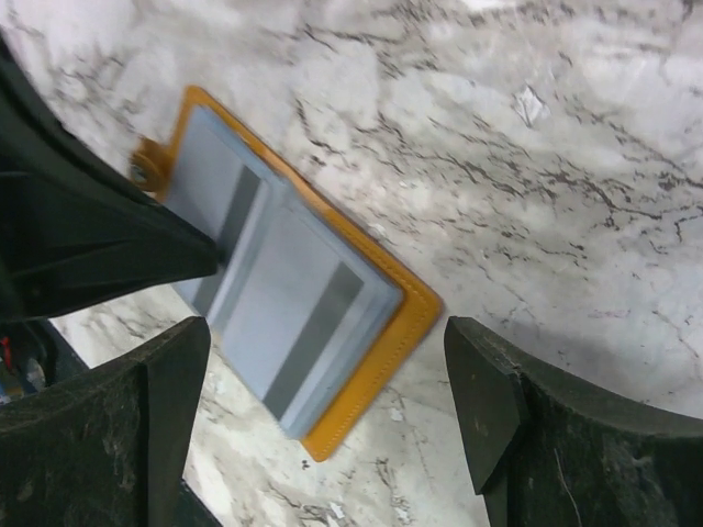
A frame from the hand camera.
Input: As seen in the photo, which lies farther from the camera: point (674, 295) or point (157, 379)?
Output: point (674, 295)
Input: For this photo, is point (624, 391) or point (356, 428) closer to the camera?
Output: point (624, 391)
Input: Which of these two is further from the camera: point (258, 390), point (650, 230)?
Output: point (258, 390)
